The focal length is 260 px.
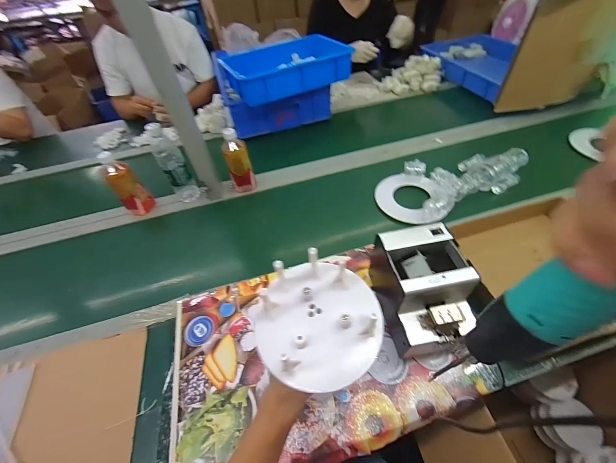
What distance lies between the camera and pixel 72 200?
4.507 feet

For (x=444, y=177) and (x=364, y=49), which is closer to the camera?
(x=444, y=177)

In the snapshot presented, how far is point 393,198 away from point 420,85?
0.711 metres

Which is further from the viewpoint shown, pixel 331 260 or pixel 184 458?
pixel 331 260

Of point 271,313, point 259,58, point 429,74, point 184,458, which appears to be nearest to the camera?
point 271,313

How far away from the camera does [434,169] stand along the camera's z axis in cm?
70.8

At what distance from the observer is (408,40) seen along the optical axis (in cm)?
115.2

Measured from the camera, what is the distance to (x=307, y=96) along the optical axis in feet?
3.139

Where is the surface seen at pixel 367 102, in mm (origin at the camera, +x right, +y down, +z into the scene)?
(262, -564, 1154)

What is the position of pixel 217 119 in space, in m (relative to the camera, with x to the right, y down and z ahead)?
(-0.359, -0.440, 1.043)

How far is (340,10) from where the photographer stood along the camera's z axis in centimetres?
126.8

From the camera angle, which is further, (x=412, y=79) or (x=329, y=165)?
(x=412, y=79)

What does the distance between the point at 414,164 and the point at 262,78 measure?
1.721 feet

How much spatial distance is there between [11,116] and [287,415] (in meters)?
1.666

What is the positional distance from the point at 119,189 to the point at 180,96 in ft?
0.951

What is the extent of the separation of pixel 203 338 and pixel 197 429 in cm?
14.8

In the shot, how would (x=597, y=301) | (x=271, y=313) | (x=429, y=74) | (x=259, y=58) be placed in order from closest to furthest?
1. (x=597, y=301)
2. (x=271, y=313)
3. (x=259, y=58)
4. (x=429, y=74)

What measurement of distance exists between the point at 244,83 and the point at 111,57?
0.831 metres

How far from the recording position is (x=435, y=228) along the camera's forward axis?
47.1 centimetres

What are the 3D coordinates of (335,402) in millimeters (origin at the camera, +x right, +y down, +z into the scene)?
(46, 284, 439)

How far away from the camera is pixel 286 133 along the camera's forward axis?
1.201 m

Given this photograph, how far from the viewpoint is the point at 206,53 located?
46.69 inches

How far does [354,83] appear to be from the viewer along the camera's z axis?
3.944 feet
